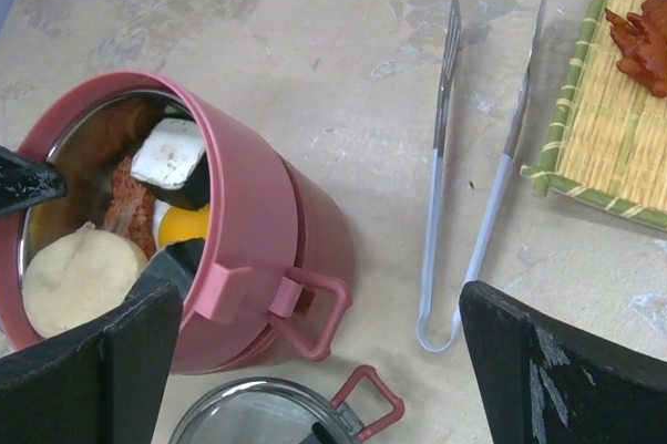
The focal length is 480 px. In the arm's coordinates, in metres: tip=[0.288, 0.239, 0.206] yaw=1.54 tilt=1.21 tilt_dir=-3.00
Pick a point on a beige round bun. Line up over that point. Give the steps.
Beige round bun: at (81, 275)
Where the gripper would land: (443, 354)
Gap right in the picture ≈ -0.137 m
Gap up in the picture ≈ 0.029 m
Picture right, in the arm's axes = (cos(yaw), sin(yaw)) = (cos(1.54), sin(1.54)) = (0.031, 1.000)
Picture up, in the arm's axes = (-sin(yaw), cos(yaw)) = (-1.000, 0.031)
Move = gap right * picture right + gap up * picture up = -0.137 * (0.031, 1.000) + 0.029 * (-1.000, 0.031) = (-0.033, -0.136) m
Target = tip + move = (0.288, 0.239) + (-0.033, -0.136) = (0.255, 0.103) m
Length of the move = sqrt((-0.033)^2 + (-0.136)^2) = 0.140 m
Lined up to begin with (within 0.02 m)? 0.140 >= 0.02, so no
